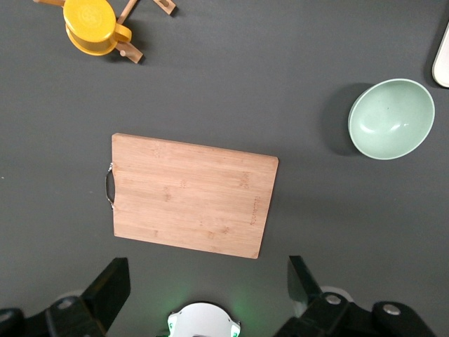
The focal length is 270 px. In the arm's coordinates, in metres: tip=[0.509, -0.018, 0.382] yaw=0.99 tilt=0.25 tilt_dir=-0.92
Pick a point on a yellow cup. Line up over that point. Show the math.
Yellow cup: pixel (94, 31)
Going straight down, the gripper lands at: (237, 139)
Gap right in the image ≈ -0.198 m
Gap up in the image ≈ 0.182 m
Image right, in the arm's axes = (cos(yaw), sin(yaw)) = (cos(0.99), sin(0.99)) = (0.549, 0.836)
Image up, in the arm's axes = (-sin(yaw), cos(yaw)) = (-0.836, 0.549)
Move = gap right × image right + gap up × image up = -0.198 × (0.549, 0.836) + 0.182 × (-0.836, 0.549) = (-0.261, -0.066) m
Goal = tip + move = (0.509, -0.018) + (-0.261, -0.066) = (0.248, -0.084) m
Length of the move = √((-0.261)² + (-0.066)²) = 0.269 m
Lined up before the move (within 0.02 m)? 0.269 ≥ 0.02, so no
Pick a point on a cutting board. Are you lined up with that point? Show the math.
Cutting board: pixel (186, 196)
Going straight down, the gripper lands at: (237, 139)
Gap right in the image ≈ -0.107 m
Gap up in the image ≈ -0.117 m
Image right, in the arm's axes = (cos(yaw), sin(yaw)) = (cos(0.99), sin(0.99)) = (0.549, 0.836)
Image up, in the arm's axes = (-sin(yaw), cos(yaw)) = (-0.836, 0.549)
Move = gap right × image right + gap up × image up = -0.107 × (0.549, 0.836) + (-0.117) × (-0.836, 0.549) = (0.039, -0.154) m
Goal = tip + move = (0.509, -0.018) + (0.039, -0.154) = (0.548, -0.172) m
Length of the move = √(0.039² + (-0.154)²) = 0.159 m
Lined up (within 0.02 m)? 0.159 ≥ 0.02, so no
